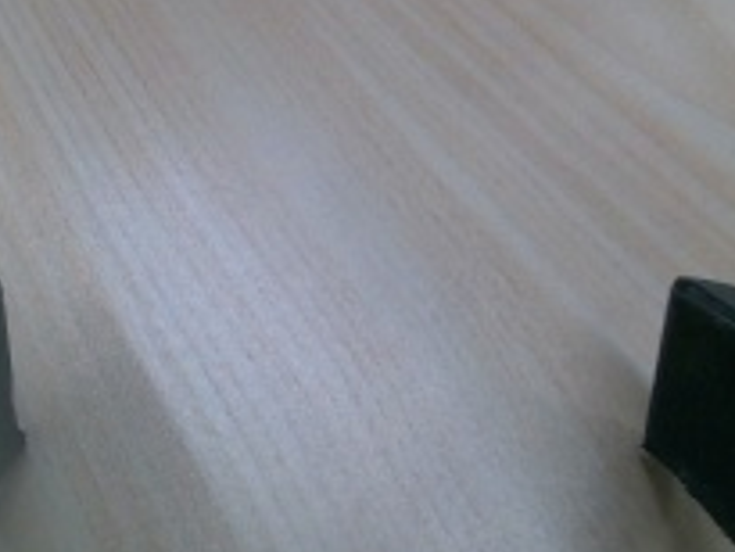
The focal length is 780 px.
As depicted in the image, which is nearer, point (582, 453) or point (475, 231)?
point (582, 453)

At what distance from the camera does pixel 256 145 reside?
161 millimetres

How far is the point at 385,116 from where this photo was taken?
0.169 meters

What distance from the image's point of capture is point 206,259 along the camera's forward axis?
14.5cm

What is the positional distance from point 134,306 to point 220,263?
0.71 inches

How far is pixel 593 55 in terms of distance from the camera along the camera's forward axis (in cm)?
18.4

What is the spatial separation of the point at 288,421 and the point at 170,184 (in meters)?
0.055

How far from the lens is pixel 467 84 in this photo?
0.176m

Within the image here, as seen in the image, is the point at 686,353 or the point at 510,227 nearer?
the point at 686,353

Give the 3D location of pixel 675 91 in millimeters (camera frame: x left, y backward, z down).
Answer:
(-66, -181, -40)

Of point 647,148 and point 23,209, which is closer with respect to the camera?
point 23,209

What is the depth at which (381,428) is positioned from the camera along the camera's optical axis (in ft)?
0.433

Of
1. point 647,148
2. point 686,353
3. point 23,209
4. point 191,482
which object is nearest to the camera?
point 686,353

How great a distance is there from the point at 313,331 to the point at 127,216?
0.044 meters

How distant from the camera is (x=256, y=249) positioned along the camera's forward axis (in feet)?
0.484

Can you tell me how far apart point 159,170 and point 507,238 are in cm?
7.0

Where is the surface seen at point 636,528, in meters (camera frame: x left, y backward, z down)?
(-0.041, -0.129, 0.040)

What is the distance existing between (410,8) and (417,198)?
56 mm

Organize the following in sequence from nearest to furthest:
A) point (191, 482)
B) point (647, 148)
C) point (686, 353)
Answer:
1. point (686, 353)
2. point (191, 482)
3. point (647, 148)

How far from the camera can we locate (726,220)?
0.163m

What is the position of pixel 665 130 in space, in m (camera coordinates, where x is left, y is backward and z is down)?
(-0.062, -0.174, -0.031)

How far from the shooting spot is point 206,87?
168 mm

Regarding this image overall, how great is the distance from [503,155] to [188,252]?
0.068m
